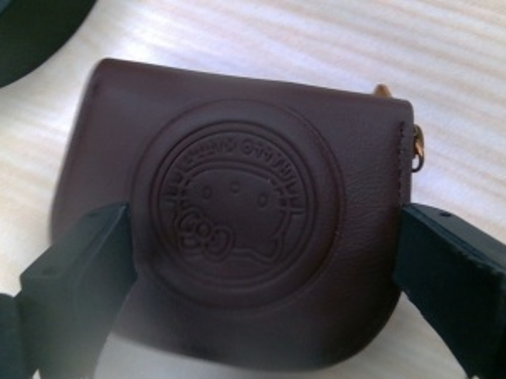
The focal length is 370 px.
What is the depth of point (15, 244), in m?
0.145
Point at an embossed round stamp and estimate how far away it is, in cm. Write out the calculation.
Pixel: (237, 220)
Edges: (133, 204), (339, 204)
Size in pixels = 339 - 133 = 206 px
True size: about 6.1 cm
Distance = focal length * true size / size in pixels = 370 * 6.1 / 206 = 11.0 cm
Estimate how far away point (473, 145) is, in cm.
12.5
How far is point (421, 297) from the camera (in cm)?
8.0
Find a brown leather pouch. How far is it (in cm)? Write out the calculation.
Pixel: (257, 166)
Edges: (211, 360), (248, 79)
Size in pixels = sqrt((248 - 211)^2 + (360 - 79)^2) = 283 px
True size: about 8.6 cm
Distance = focal length * true size / size in pixels = 370 * 8.6 / 283 = 11.2 cm
